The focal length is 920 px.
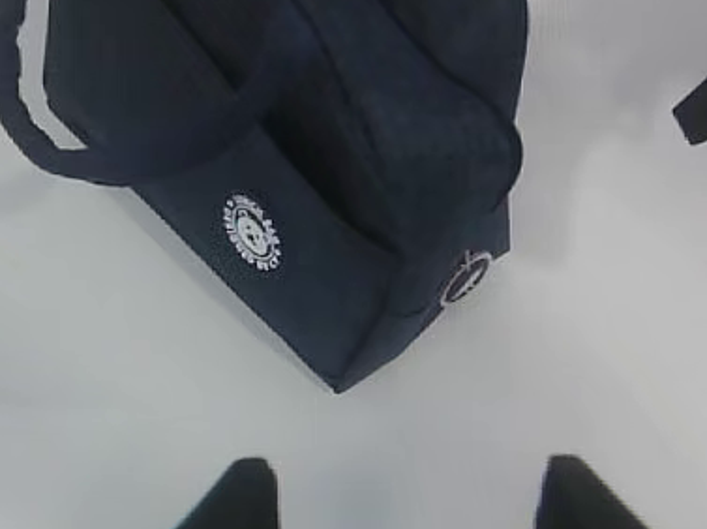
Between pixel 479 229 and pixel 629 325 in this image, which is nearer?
pixel 479 229

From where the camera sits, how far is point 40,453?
1.345 ft

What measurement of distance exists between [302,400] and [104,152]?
15.9 centimetres

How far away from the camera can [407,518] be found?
39.9 cm

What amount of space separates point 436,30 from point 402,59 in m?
0.029

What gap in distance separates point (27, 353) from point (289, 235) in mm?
159

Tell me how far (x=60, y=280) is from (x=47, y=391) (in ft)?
0.184

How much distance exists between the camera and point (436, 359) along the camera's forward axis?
0.435 m

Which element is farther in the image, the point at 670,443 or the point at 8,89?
the point at 670,443

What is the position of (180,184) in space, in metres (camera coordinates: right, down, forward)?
(-0.074, -0.034, 0.399)

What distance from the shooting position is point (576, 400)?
0.426m

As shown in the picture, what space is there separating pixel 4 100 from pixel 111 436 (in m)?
0.160

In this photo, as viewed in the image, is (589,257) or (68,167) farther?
(589,257)

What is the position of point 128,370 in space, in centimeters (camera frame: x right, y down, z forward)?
(-10.3, 4.9, 42.9)

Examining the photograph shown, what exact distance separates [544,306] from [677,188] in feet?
0.341

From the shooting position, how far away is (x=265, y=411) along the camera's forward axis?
421 millimetres

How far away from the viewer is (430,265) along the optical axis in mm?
326

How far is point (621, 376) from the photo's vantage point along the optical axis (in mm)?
432

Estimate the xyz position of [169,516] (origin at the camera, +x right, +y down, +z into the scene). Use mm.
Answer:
(-78, 108, 398)

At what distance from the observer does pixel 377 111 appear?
27.8 centimetres

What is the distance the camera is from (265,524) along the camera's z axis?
10.4 cm
